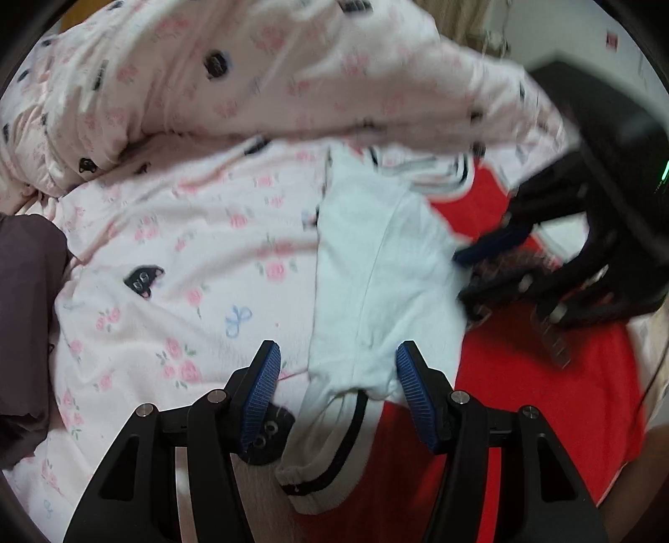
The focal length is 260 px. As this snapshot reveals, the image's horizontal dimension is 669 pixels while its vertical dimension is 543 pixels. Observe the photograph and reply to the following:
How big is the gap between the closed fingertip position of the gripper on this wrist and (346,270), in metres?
0.04

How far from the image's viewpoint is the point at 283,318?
0.426 feet

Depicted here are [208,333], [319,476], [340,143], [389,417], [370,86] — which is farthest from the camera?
[340,143]

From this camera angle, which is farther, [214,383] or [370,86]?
[370,86]

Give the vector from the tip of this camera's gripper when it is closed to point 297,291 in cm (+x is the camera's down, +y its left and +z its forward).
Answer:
(-2.9, 2.1, 1.0)

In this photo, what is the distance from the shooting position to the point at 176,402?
0.09 meters

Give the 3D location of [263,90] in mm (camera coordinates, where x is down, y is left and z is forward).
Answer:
(-179, 67, 183)

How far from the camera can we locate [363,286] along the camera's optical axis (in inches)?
4.97

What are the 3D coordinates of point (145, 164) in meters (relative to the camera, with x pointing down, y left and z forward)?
(-0.142, 0.231, 0.224)

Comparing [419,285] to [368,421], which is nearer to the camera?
[368,421]

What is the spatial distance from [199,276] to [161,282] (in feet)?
0.09

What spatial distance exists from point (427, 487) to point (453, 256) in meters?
0.14

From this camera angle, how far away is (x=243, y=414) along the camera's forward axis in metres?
0.07

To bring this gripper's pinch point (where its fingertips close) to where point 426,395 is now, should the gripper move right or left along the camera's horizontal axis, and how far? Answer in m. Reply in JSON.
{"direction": "right", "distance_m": 0.031}

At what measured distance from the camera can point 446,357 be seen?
4.53 inches

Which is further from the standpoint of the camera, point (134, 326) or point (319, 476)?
point (134, 326)

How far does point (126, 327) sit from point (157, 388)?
41 millimetres

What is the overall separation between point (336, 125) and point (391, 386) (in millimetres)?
239

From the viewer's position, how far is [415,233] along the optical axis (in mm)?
152

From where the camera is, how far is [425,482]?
79 mm

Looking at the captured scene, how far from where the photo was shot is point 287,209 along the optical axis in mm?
177

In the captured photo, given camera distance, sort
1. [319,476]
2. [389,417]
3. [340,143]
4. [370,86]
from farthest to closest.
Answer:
[340,143] → [370,86] → [389,417] → [319,476]

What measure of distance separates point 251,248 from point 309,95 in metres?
0.16

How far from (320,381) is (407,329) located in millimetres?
50

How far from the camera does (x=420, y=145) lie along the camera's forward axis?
0.25 meters

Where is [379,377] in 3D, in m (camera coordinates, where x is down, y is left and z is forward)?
(0.040, -0.018, 0.101)

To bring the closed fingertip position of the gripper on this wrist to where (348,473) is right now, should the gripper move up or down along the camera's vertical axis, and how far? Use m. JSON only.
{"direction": "down", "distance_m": 0.038}
